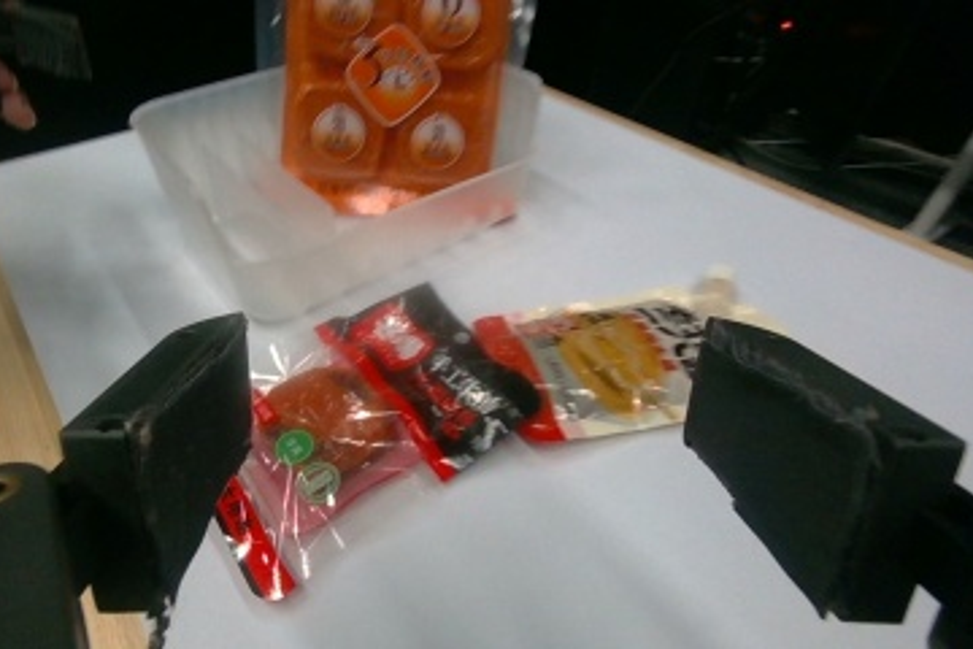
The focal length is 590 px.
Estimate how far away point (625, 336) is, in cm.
31.0
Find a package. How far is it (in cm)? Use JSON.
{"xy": [333, 447], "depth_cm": 25.7}
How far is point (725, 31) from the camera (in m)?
1.470
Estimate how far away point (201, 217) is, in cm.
30.7
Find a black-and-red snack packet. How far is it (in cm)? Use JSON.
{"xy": [468, 398], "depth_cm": 27.9}
